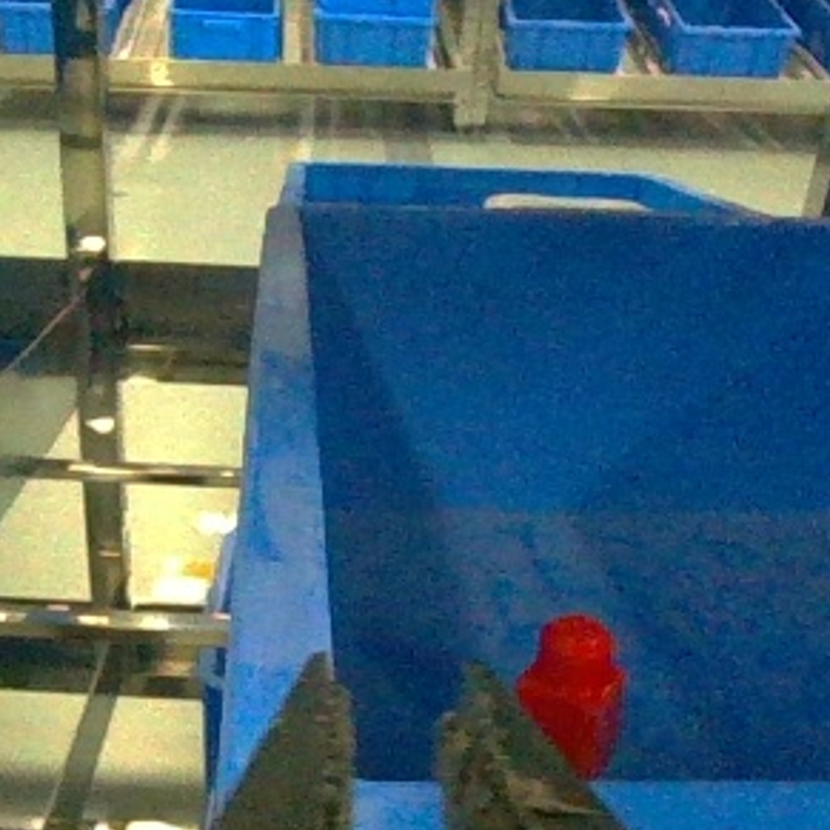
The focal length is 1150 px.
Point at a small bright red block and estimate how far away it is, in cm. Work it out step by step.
Pixel: (577, 694)
Endpoints: (530, 667), (619, 712)
Apparent span = √((619 - 530)² + (712 - 667)²) = 100 px
Actual span ≈ 3.5 cm
Distance from the camera = focal length × actual span / apparent span = 1150 × 3.5 / 100 = 40.2 cm
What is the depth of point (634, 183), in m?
1.00
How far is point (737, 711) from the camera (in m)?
0.47
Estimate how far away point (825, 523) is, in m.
0.63
